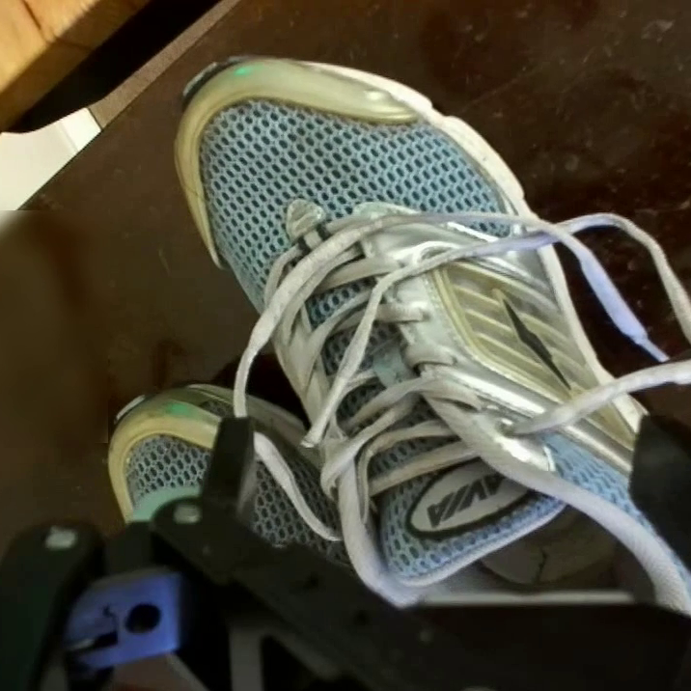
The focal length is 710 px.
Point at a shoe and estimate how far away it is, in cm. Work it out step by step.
Position in the image: (376, 234)
Edge pixels: (440, 584), (455, 118)
Size in pixels = sqrt((455 - 440)^2 + (584 - 118)^2) = 466 px
Physical size: about 14.7 cm
Depth = focal length * physical size / size in pixels = 710 * 14.7 / 466 = 22.4 cm
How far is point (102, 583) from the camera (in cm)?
10.7
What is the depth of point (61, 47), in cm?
36.2
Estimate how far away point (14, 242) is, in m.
0.365
